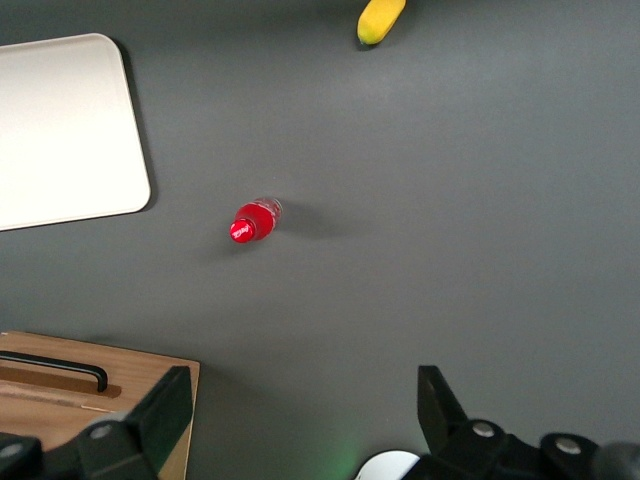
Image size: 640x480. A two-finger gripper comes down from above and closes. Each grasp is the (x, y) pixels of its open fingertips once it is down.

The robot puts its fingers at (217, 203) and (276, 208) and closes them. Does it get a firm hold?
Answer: No

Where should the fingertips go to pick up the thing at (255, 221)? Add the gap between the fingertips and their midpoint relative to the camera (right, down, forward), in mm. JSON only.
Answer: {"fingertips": [[220, 207], [277, 232]], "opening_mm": 75, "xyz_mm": [-91, -25, 465]}

